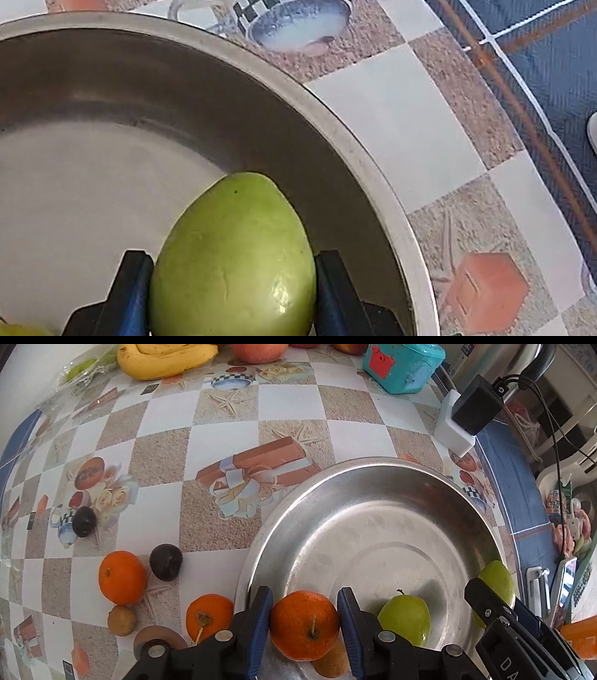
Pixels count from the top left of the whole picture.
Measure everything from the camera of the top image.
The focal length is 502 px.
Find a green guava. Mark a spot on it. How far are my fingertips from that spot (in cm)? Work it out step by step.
Where the fingertips would meet: pixel (231, 275), depth ~ 12.9 cm
Green guava: pixel (233, 281), depth ~ 9.6 cm
Ahead = object depth - fingertip depth = 9.6 - 12.9 = -3.3 cm
Right of the fingertips ~ 0.0 cm
Down from the fingertips ~ -0.8 cm
Distance = sqrt(ahead**2 + right**2 + down**2) = sqrt((-3.3)**2 + 0.0**2 + (-0.8)**2) = 3.4 cm
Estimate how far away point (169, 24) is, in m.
0.164
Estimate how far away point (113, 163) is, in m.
0.178
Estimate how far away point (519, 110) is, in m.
0.176
